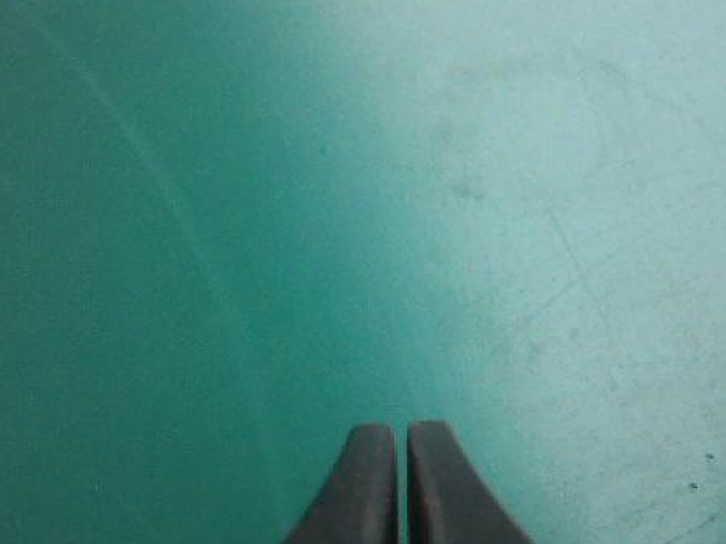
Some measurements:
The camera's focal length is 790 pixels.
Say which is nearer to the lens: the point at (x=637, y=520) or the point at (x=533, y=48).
the point at (x=637, y=520)
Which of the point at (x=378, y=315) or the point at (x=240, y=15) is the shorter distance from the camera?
the point at (x=378, y=315)
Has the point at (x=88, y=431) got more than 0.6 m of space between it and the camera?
no
